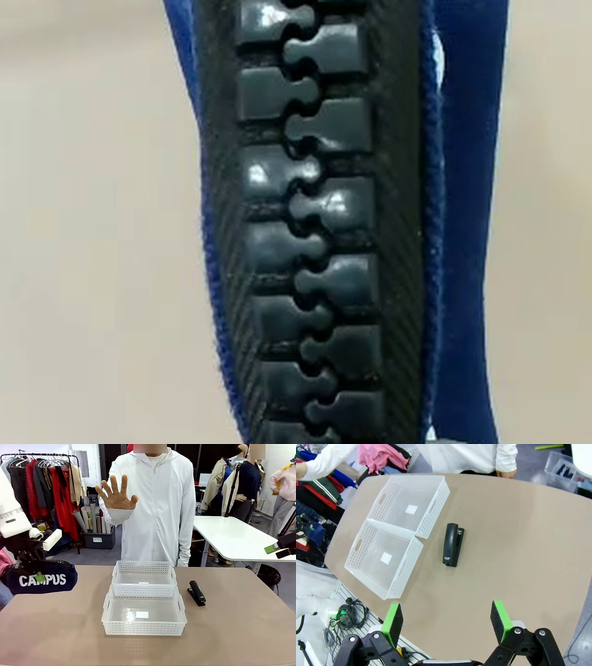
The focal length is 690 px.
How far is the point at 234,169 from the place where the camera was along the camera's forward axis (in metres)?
0.067

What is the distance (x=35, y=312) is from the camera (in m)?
0.400

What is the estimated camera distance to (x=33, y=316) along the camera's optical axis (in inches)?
15.79

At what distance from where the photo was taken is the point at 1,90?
0.371m

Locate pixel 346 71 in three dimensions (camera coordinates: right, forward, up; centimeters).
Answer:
(0.5, 6.3, 1.4)

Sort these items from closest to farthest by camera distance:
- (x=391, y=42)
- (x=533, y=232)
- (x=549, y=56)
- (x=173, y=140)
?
1. (x=391, y=42)
2. (x=549, y=56)
3. (x=533, y=232)
4. (x=173, y=140)

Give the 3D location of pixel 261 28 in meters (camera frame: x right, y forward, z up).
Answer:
(-0.003, 0.064, 0.018)

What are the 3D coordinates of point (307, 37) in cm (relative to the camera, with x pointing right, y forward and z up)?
(0.1, 6.4, 1.7)

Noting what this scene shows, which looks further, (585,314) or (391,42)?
(585,314)

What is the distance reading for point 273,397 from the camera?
0.235ft

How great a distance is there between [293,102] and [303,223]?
1.1 centimetres

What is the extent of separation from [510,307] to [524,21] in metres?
0.142

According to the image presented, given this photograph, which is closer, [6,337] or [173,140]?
[173,140]

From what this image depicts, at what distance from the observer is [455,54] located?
0.130 meters

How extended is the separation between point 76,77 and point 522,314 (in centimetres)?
26.8

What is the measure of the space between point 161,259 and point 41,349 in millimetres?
107

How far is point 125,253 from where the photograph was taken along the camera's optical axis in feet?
1.239

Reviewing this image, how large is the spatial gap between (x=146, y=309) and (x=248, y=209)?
330mm

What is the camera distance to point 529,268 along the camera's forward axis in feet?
1.100

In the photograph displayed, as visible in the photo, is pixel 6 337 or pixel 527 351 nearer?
pixel 527 351

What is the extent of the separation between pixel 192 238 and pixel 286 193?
306mm

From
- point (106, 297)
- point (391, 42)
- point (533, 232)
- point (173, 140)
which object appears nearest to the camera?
point (391, 42)

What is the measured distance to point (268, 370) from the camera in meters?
0.071
